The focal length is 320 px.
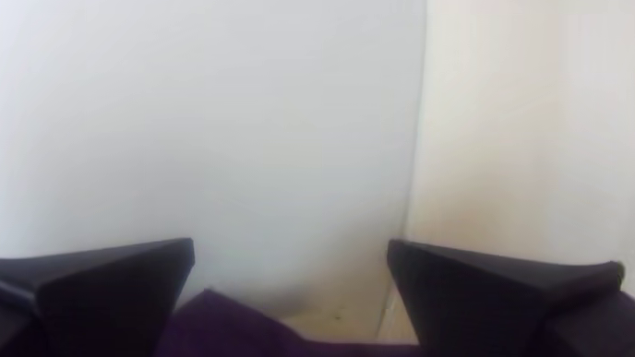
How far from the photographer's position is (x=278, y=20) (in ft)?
1.464

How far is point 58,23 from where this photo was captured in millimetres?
287

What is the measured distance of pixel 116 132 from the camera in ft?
1.233

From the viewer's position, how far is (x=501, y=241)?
546mm

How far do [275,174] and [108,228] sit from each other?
0.286 meters

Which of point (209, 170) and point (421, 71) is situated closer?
point (209, 170)

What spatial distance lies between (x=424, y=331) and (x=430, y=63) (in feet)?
2.156

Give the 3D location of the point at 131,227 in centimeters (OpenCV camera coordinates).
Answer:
(-28.2, 7.8, 42.1)

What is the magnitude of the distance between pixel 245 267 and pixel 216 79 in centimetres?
32.5

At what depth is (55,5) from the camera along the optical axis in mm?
275

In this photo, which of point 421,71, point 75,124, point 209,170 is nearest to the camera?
point 75,124

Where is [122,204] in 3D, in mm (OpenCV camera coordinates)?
(-288, 41, 406)

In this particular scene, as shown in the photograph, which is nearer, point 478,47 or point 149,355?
point 149,355

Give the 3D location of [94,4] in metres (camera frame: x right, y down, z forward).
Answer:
(-0.303, -0.240, 0.306)

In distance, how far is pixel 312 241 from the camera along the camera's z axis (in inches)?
23.58

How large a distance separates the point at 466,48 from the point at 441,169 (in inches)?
10.30

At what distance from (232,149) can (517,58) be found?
1.765ft

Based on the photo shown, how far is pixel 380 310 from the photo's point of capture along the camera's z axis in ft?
2.591

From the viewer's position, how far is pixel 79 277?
48mm

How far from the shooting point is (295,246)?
0.582 metres

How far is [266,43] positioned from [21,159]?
16.44 inches

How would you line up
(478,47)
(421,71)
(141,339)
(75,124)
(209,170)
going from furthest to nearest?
(421,71)
(478,47)
(209,170)
(75,124)
(141,339)

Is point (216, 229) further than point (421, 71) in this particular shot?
No
